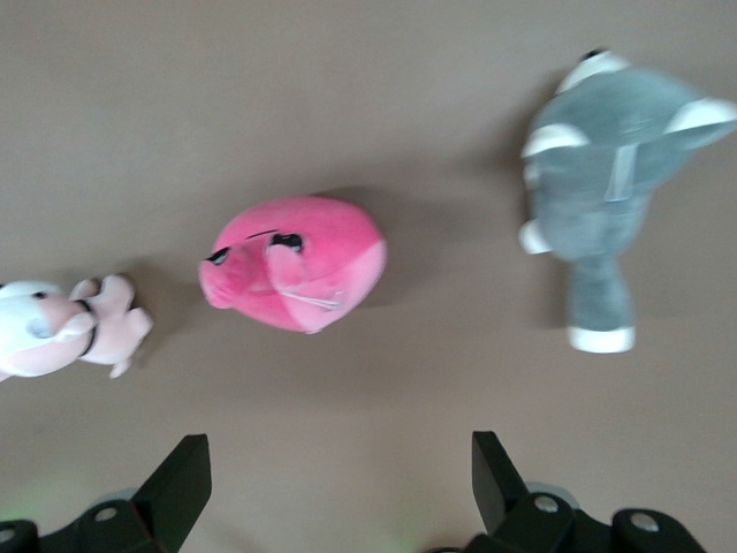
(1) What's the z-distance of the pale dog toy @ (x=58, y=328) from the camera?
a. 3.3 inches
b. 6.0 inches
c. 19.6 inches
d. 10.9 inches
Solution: c.
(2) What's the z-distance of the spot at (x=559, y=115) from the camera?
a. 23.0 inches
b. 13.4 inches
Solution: b.
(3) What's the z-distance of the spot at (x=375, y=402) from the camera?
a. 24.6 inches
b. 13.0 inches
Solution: a.
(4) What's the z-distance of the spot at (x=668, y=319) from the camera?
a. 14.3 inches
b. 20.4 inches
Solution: b.
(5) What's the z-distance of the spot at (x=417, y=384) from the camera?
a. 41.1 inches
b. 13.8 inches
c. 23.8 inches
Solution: c.
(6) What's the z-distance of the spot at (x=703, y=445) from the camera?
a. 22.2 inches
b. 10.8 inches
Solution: a.
